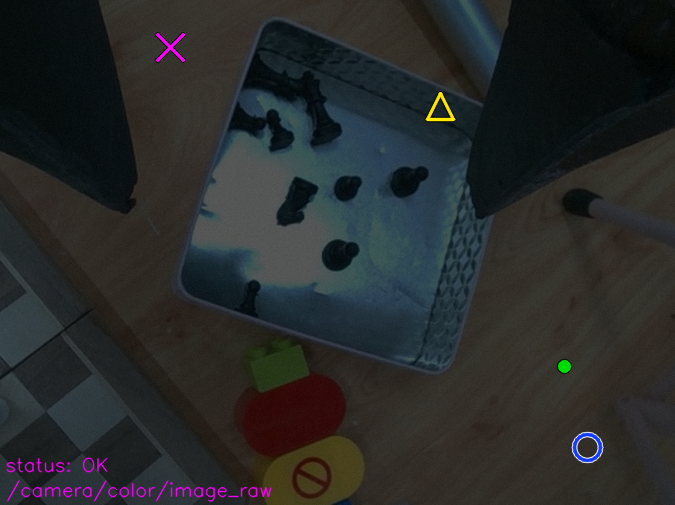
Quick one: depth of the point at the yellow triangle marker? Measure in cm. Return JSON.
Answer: {"estimate_cm": 39.6}
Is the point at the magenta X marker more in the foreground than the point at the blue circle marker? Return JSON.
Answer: {"estimate": true}
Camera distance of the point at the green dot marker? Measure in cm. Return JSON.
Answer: {"estimate_cm": 43.6}
